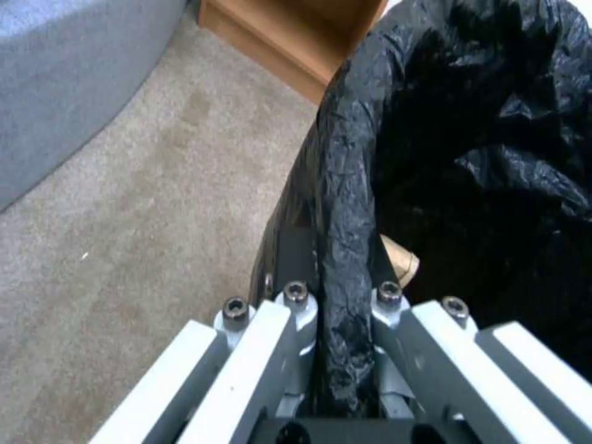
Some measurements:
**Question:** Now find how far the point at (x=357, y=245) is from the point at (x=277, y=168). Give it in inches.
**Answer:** 22.5 in

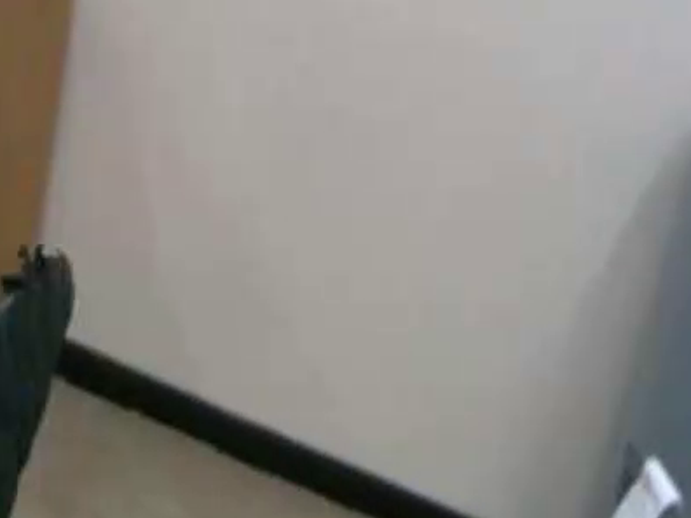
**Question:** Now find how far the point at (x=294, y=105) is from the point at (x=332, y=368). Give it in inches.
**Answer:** 11.1 in

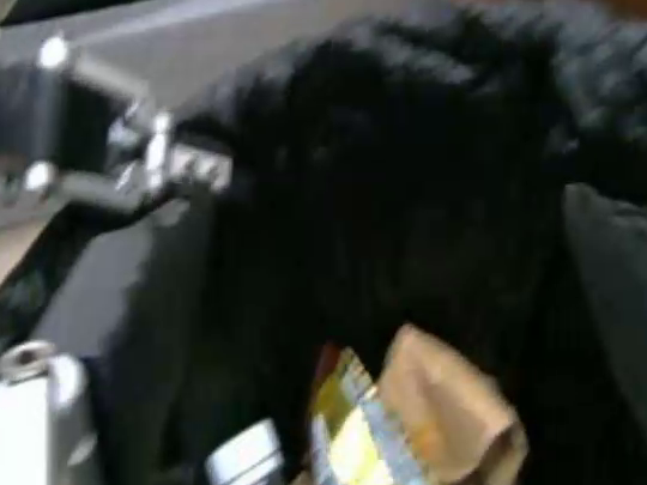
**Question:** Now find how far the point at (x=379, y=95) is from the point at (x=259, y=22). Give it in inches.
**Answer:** 21.7 in

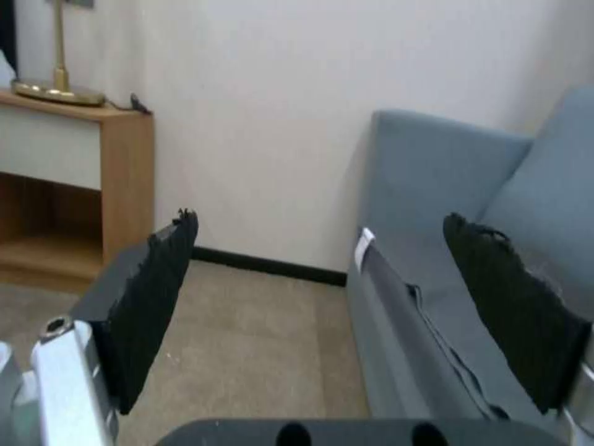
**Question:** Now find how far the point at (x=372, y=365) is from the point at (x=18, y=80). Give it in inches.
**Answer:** 47.0 in

